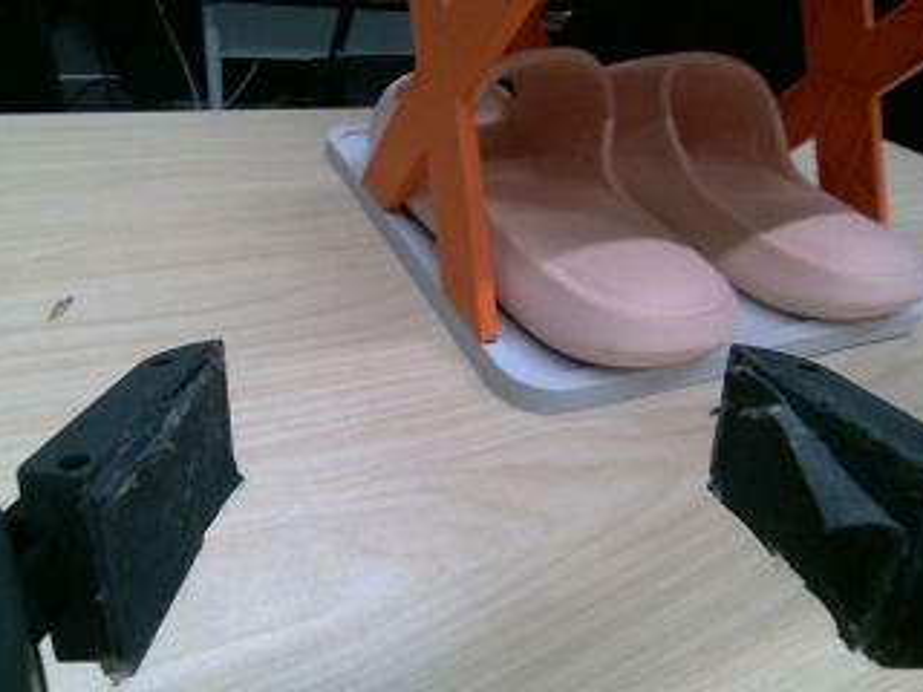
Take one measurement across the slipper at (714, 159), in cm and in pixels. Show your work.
Real span: about 16.6 cm
Edges: (626, 62), (858, 319)
Span in the image = sqrt((858 - 626)^2 + (319 - 62)^2) = 346 px
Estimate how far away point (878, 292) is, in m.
0.264
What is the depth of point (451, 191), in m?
0.241
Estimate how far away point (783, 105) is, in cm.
35.5
